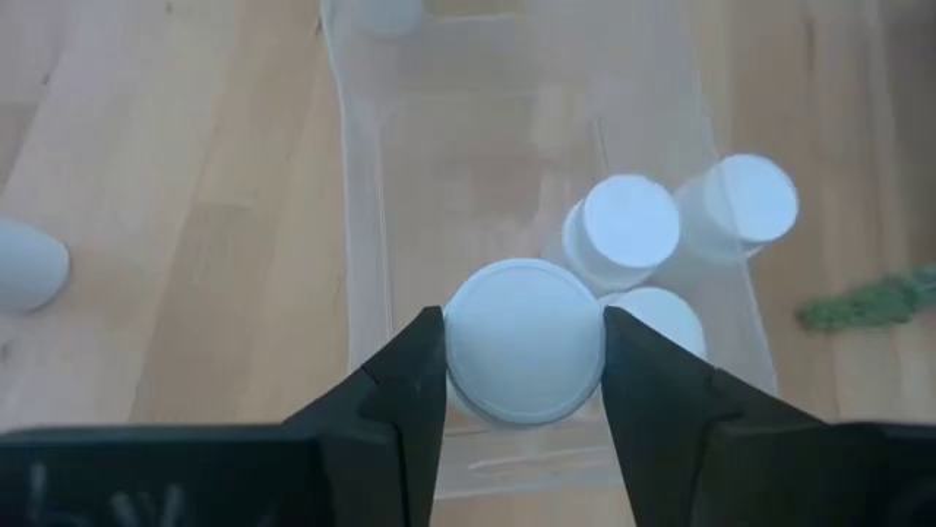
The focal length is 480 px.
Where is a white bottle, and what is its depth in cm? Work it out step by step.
Location: (616, 240)
Edges: (577, 203), (660, 263)
Apparent span = sqrt((660 - 577)^2 + (263 - 203)^2) = 102 px
True span: about 3.5 cm
Depth = focal length * true span / apparent span = 480 * 3.5 / 102 = 16.5 cm
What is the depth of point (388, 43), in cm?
26.8
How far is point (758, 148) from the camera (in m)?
0.26
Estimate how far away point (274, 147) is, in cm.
24.8
